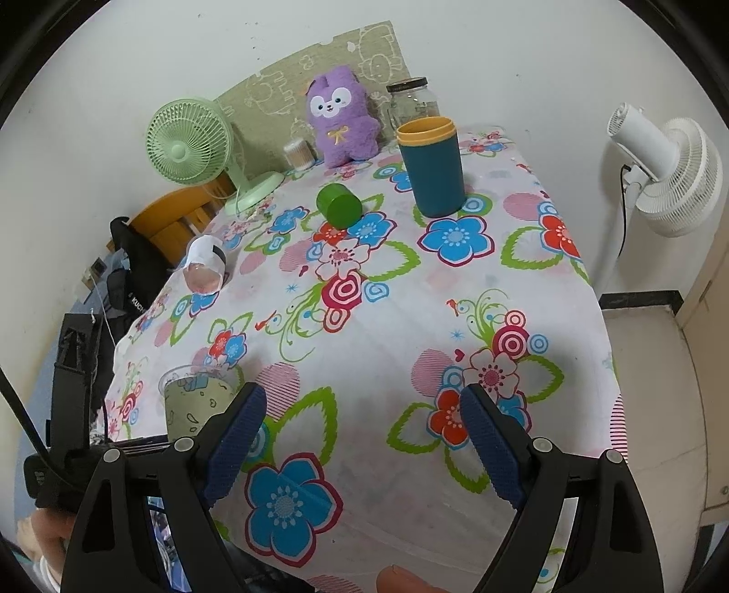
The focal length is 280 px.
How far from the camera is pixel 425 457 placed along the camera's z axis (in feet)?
0.522

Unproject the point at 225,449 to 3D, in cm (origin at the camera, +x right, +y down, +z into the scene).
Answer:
(-4.4, 4.4, 7.4)

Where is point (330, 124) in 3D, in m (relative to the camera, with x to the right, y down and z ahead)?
(-0.063, -0.366, 0.459)

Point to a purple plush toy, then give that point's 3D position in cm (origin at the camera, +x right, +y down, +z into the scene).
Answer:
(339, 121), at (-4.5, -36.7, 45.2)

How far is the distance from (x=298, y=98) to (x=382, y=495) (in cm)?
71.4

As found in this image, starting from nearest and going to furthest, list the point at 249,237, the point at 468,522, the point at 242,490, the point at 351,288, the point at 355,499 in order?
the point at 468,522 → the point at 355,499 → the point at 242,490 → the point at 351,288 → the point at 249,237

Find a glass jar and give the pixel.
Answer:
[412,103]

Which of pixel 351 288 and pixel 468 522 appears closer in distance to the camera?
pixel 468 522

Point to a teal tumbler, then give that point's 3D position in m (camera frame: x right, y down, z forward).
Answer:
[430,167], at (0.069, -0.147, 0.254)

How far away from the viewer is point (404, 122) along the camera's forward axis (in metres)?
0.398

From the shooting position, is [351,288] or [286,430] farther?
[351,288]

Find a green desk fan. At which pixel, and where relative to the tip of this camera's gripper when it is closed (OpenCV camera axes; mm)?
(191, 146), offset (-343, -365, 281)

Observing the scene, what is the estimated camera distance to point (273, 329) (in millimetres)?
284

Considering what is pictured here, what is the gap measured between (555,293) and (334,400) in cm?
20.1

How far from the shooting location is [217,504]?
17.5cm

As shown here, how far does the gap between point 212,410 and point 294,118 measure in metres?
0.645

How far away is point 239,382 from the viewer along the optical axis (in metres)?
0.255

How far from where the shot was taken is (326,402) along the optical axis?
0.210 metres

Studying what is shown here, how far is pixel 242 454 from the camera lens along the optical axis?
85mm

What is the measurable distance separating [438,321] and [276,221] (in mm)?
356

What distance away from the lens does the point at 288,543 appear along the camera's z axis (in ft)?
0.467

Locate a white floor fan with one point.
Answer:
[669, 174]
